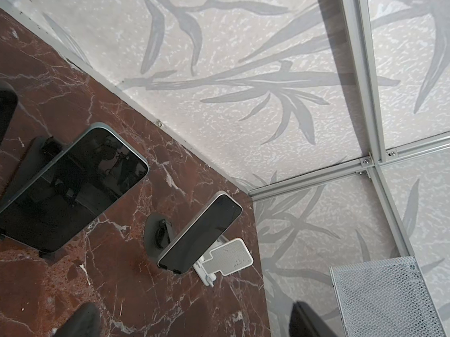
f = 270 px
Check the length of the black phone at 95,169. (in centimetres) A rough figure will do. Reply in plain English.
15cm.

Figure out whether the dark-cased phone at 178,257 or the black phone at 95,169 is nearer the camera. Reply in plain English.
Should be the black phone.

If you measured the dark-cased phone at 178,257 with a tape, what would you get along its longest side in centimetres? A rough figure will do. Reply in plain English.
Around 15cm long.

